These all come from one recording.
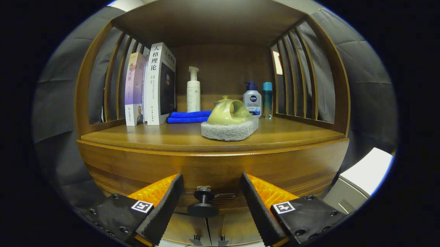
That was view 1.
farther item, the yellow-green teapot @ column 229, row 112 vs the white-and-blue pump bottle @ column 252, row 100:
white-and-blue pump bottle
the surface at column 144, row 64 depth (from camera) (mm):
290
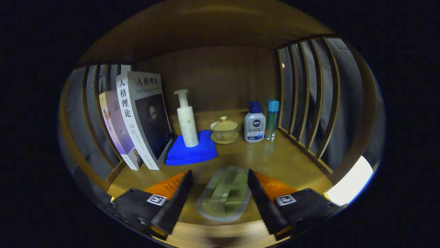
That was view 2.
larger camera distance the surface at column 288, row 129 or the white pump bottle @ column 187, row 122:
surface at column 288, row 129
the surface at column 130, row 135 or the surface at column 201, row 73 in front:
surface at column 130, row 135
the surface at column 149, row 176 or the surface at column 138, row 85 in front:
surface at column 138, row 85
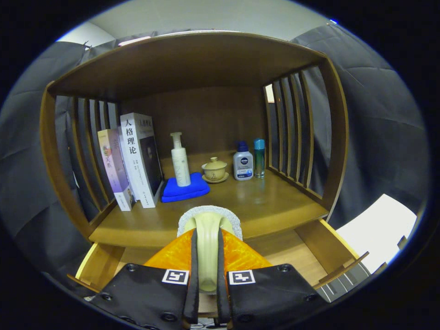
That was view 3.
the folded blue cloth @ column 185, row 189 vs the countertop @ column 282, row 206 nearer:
countertop
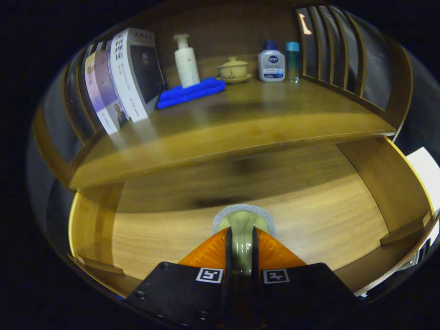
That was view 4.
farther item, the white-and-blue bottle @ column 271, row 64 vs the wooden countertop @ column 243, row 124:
white-and-blue bottle
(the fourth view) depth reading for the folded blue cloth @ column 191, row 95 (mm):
251
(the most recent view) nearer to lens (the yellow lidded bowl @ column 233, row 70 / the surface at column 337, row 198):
surface at column 337, row 198
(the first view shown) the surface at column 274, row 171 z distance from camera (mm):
140
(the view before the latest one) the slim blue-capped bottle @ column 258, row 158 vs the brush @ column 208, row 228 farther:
slim blue-capped bottle
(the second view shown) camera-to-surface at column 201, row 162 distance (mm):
267
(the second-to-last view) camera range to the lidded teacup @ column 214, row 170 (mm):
456
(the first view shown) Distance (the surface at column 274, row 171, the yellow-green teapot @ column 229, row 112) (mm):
114
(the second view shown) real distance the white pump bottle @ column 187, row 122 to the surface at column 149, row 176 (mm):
194
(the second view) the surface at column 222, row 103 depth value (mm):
374
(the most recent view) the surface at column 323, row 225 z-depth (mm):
150
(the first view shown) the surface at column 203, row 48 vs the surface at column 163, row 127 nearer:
surface at column 163, row 127
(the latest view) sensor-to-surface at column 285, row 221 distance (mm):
174
